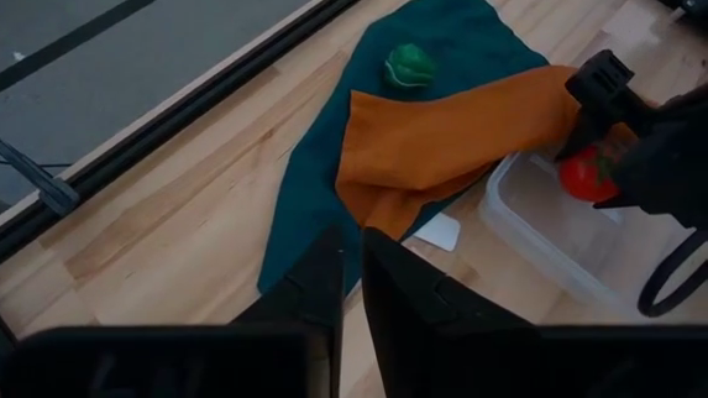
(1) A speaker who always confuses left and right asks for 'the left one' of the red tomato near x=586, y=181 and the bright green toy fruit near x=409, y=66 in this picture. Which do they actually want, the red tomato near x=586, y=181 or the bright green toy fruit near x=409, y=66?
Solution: The red tomato.
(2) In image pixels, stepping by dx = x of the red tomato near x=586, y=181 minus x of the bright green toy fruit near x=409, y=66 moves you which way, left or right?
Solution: Right.
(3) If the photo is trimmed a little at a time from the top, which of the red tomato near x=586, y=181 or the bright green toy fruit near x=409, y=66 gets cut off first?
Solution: The bright green toy fruit.
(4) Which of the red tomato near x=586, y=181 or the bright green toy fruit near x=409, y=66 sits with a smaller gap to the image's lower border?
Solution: The red tomato.
